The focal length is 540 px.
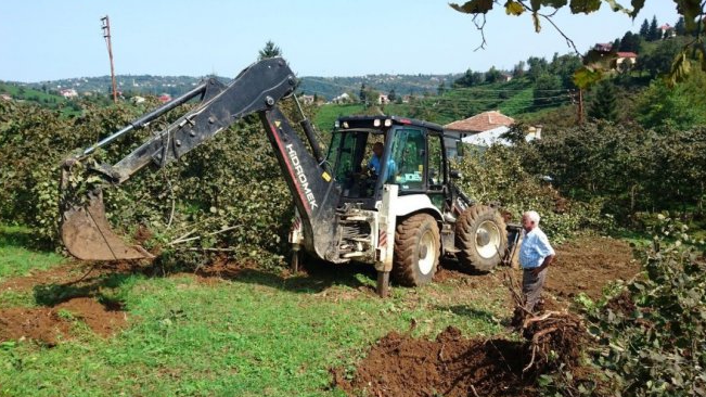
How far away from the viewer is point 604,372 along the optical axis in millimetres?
3667

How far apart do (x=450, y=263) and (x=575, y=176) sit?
12.5 meters

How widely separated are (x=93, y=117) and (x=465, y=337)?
9.97 m

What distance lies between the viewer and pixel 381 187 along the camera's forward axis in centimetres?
813

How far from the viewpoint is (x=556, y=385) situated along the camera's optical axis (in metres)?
3.89

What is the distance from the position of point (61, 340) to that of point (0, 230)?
24.4ft

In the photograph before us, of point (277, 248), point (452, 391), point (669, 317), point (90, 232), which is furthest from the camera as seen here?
point (277, 248)

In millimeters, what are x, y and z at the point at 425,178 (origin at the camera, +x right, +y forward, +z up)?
(1217, 9024, 335)

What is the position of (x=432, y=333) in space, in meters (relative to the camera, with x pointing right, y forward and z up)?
(0.96, 6.56, -1.64)

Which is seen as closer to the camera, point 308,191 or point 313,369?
point 313,369

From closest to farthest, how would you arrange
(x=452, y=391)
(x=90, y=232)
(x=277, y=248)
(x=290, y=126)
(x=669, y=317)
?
(x=669, y=317)
(x=452, y=391)
(x=90, y=232)
(x=290, y=126)
(x=277, y=248)

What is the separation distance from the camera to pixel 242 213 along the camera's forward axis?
372 inches

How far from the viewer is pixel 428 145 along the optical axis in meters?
9.10

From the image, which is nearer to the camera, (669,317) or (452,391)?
(669,317)

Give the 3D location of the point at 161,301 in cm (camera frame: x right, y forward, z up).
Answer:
(-250, 713, -134)

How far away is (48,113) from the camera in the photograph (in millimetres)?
13161

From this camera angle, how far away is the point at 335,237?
311 inches

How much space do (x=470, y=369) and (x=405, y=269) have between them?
3.07m

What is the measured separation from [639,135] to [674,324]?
62.2ft

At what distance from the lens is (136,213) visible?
999 cm

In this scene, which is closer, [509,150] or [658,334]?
[658,334]

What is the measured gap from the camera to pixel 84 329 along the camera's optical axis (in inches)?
234

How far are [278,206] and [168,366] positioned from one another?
4536 mm
